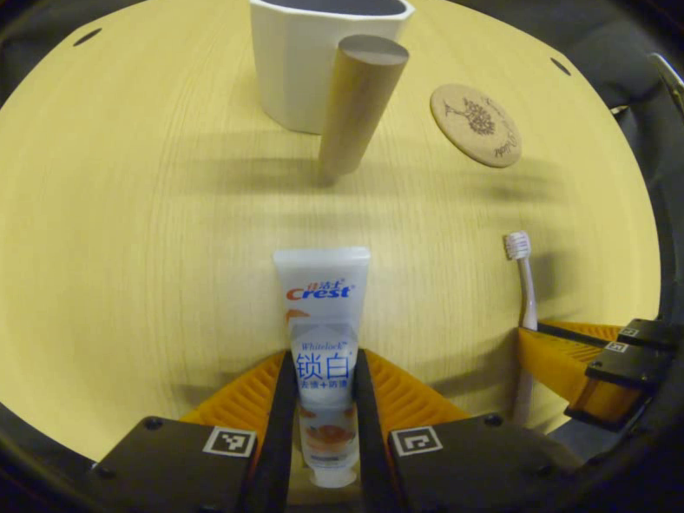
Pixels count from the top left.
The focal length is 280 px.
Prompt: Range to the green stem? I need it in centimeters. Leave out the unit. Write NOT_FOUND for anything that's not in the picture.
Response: NOT_FOUND

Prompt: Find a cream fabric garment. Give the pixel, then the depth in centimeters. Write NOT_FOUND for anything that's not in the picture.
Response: NOT_FOUND

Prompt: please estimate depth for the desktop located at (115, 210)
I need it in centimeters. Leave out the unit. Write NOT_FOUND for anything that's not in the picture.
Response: 14.0

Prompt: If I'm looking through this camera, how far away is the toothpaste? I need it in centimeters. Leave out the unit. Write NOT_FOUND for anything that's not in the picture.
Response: 13.5

